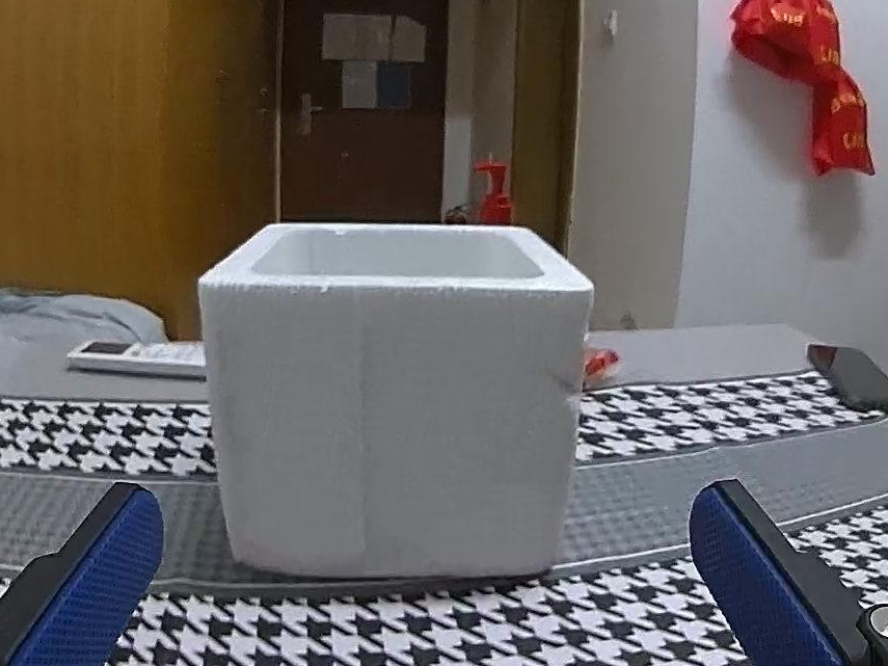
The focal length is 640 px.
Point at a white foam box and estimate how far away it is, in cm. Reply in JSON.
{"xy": [394, 375], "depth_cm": 28.3}
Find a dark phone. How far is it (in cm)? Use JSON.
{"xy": [855, 375], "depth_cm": 56.4}
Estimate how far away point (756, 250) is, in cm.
154.8
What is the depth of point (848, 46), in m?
1.425
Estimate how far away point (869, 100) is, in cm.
147.6
